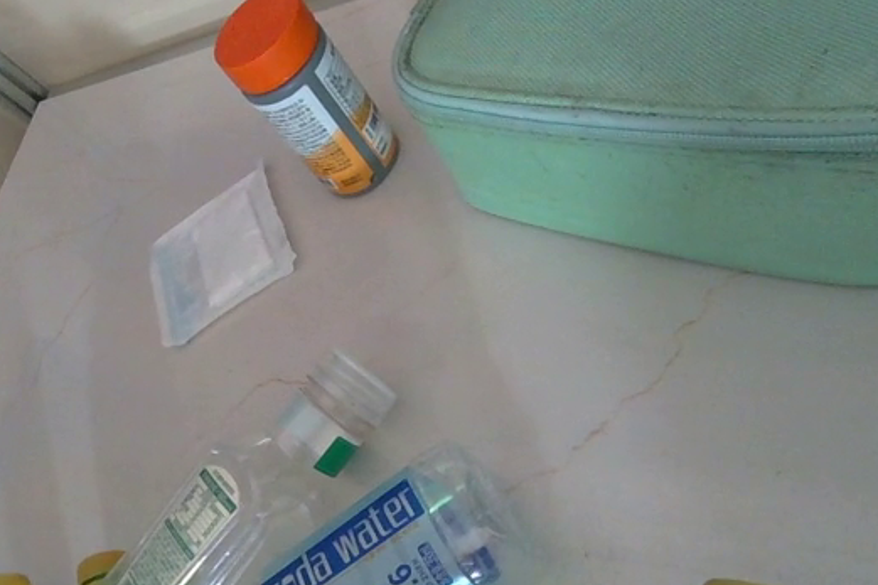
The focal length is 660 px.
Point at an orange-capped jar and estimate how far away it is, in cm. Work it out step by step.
Pixel: (309, 93)
Endpoints: (241, 6), (376, 186)
Size in the image = √((376 − 241)² + (186 − 6)²) = 225 px
Actual size ≈ 11.6 cm
Depth = focal length × actual size / size in the image = 660 × 11.6 / 225 = 34.0 cm
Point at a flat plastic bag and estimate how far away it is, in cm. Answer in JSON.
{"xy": [219, 258], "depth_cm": 43.0}
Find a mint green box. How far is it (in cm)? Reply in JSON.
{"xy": [663, 123], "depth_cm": 21.1}
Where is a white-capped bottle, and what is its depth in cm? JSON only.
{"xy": [233, 535], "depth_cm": 27.9}
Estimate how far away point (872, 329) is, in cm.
23.8
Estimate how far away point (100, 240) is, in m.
0.520
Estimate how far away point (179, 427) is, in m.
0.399
